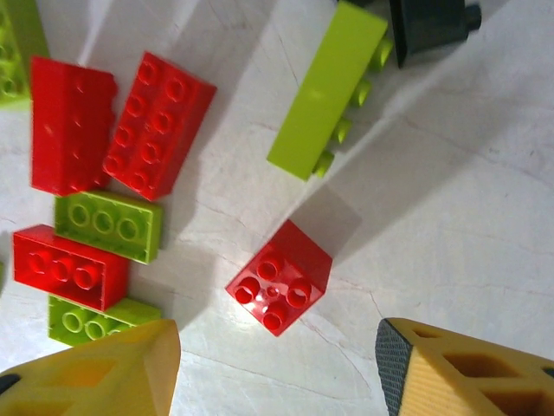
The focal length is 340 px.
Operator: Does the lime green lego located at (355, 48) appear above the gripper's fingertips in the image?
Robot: Yep.
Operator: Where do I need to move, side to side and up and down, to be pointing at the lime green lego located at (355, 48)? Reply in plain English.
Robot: That's 28 millimetres right and 71 millimetres up.
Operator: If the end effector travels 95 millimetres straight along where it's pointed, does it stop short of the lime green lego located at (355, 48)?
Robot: nope
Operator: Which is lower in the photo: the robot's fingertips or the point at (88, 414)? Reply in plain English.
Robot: In the photo, the point at (88, 414) appears lower than the robot's fingertips.
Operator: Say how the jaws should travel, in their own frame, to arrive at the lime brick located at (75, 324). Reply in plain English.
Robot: The gripper should go 120 millimetres left, 79 millimetres down and 83 millimetres forward.
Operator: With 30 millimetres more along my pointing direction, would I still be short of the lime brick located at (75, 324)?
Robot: yep
